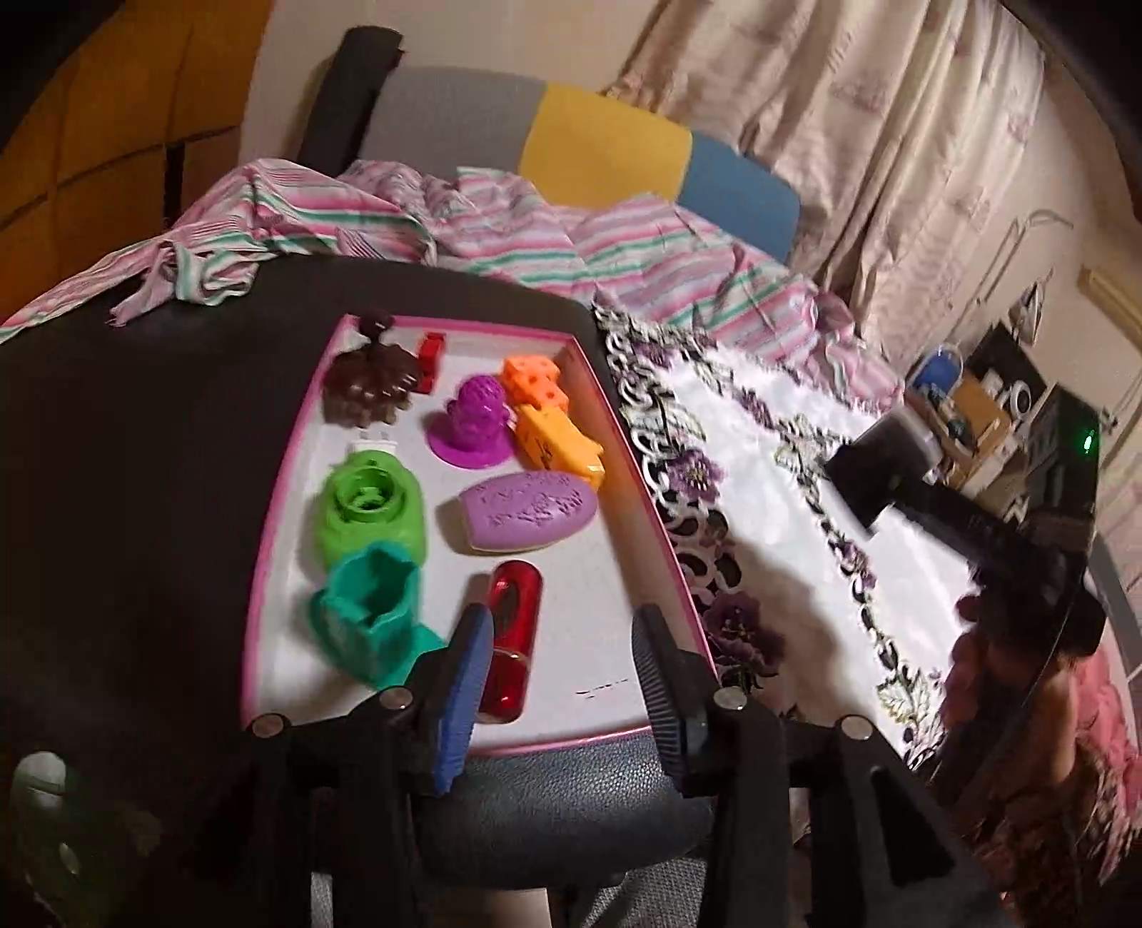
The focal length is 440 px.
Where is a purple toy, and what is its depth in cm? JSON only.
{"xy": [470, 436], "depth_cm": 25.1}
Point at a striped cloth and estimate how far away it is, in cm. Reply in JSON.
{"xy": [648, 259], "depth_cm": 71.8}
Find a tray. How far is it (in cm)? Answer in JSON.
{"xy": [584, 694], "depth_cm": 18.5}
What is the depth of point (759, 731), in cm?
6.5
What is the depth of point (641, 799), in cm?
16.0
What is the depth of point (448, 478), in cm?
24.7
